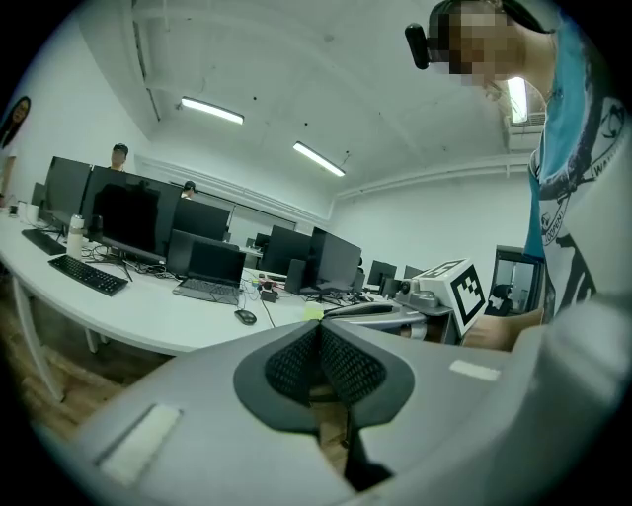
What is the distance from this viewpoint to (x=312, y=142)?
8.985ft

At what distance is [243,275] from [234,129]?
3.447 m

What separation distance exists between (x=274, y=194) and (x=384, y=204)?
255.8cm

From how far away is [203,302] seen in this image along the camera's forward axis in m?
0.525

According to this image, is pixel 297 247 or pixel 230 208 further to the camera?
pixel 230 208

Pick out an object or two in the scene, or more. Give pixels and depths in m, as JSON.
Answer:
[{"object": "mouse", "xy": [245, 317], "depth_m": 0.513}]

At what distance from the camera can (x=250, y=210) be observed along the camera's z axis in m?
3.595

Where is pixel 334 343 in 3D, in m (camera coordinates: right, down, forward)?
(0.010, 0.060, 0.086)

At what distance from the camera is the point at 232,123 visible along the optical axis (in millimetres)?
2347

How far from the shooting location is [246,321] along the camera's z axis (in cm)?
50.3

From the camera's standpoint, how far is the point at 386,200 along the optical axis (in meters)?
2.935

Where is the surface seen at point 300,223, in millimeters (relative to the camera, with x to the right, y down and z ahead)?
(-486, -719, 4050)

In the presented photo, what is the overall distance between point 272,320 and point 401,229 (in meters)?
2.688

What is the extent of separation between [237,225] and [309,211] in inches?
74.66

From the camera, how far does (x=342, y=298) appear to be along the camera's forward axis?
1191 millimetres

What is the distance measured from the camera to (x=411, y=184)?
253.6 cm

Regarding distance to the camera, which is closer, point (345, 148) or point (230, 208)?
point (345, 148)

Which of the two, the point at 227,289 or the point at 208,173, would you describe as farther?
the point at 208,173
